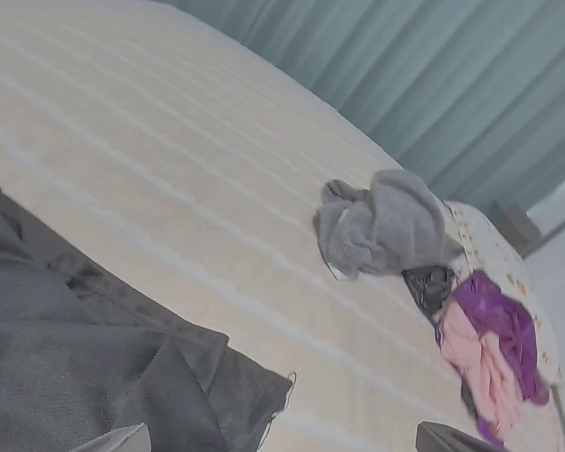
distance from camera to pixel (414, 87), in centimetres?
Roughly 128.5 centimetres from the viewpoint.
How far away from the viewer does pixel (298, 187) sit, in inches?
About 18.0 inches from the camera.
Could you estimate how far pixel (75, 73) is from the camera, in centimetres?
Roughly 36.3 centimetres.
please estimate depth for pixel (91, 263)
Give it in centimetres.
Maybe 17.8 centimetres.
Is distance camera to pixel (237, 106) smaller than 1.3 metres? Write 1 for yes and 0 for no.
1
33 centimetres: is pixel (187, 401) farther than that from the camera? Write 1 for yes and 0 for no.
0
